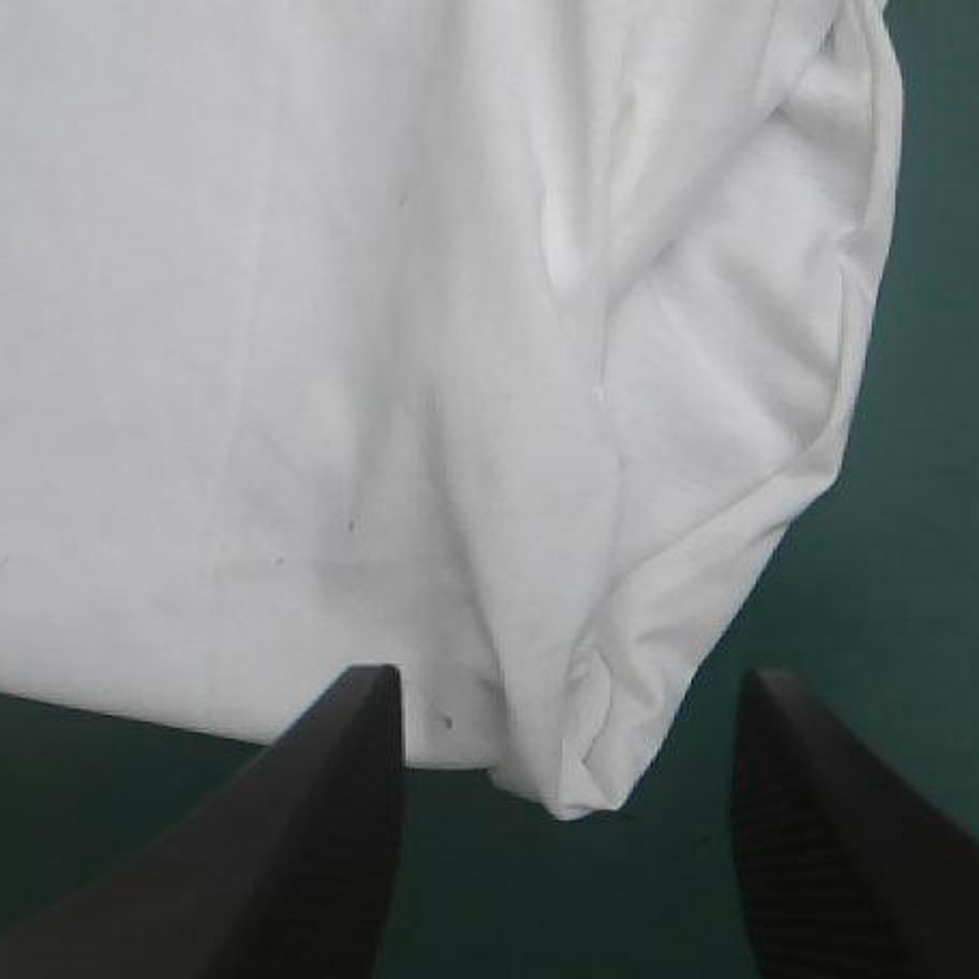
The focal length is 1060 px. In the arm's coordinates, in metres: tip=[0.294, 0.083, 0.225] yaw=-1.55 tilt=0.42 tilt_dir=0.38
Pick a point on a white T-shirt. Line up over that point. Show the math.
White T-shirt: pixel (323, 333)
Going straight down, the gripper lands at: (644, 619)
Error right in the picture ≈ -0.083 m
Error up in the picture ≈ 0.070 m
Picture right, in the arm's axes = (cos(yaw), sin(yaw)) = (cos(-1.55), sin(-1.55)) = (0.021, -1.000)
Picture up, in the arm's axes = (-sin(yaw), cos(yaw)) = (1.000, 0.021)
Move = error right * picture right + error up * picture up = -0.083 * (0.021, -1.000) + 0.070 * (1.000, 0.021) = (0.068, 0.084) m
Target = tip + move = (0.294, 0.083) + (0.068, 0.084) = (0.362, 0.167) m
Length of the move = sqrt(0.068^2 + 0.084^2) = 0.108 m
Lined up before the move (within 0.02 m)? 0.108 >= 0.02, so no
